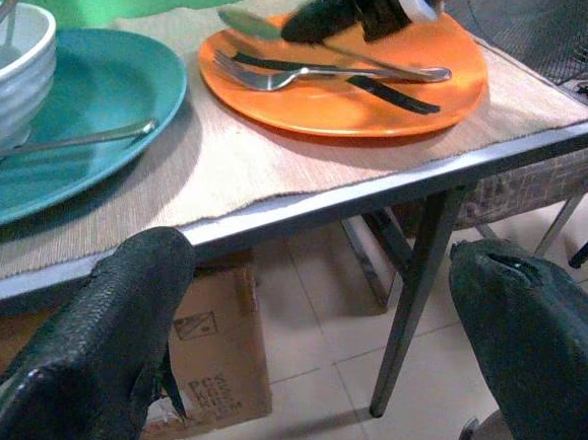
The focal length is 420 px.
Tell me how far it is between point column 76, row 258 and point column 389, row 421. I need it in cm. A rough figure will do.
76
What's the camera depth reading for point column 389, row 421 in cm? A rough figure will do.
80
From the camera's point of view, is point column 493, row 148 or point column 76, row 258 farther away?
point column 493, row 148
